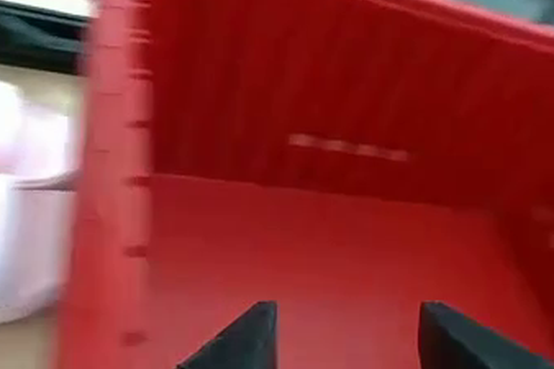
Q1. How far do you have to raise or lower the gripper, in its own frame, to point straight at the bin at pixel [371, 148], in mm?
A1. In the end effector's frame, the vertical correction needed to align with the bin at pixel [371, 148] is 41 mm down.

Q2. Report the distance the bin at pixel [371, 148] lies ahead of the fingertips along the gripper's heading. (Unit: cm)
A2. 36.9 cm in the pointing direction.

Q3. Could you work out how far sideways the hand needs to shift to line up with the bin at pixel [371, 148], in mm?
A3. 55 mm right to line up with the bin at pixel [371, 148].

